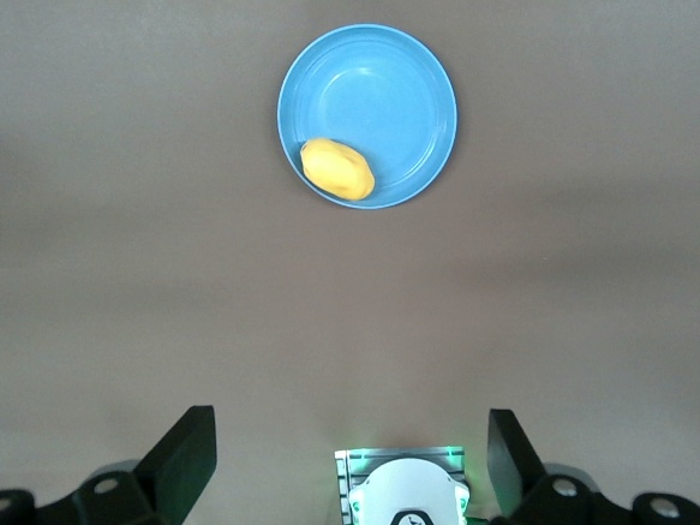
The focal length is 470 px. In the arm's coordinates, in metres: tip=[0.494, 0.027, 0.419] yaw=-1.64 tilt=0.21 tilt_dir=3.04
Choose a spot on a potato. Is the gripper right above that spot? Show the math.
Potato: pixel (337, 168)
Going straight down, the gripper lands at: (376, 190)
Gap right in the image ≈ -0.039 m
Gap up in the image ≈ 0.032 m
Image right, in the arm's axes = (cos(yaw), sin(yaw)) = (cos(-1.64), sin(-1.64)) = (-0.069, -0.998)
Image up, in the arm's axes = (-sin(yaw), cos(yaw)) = (0.998, -0.069)
Move = gap right * image right + gap up * image up = -0.039 * (-0.069, -0.998) + 0.032 * (0.998, -0.069) = (0.035, 0.037) m
Goal = tip + move = (0.494, 0.027) + (0.035, 0.037) = (0.529, 0.064) m
Length of the move = sqrt(0.035^2 + 0.037^2) = 0.051 m
Lined up (within 0.02 m)? 0.051 >= 0.02, so no
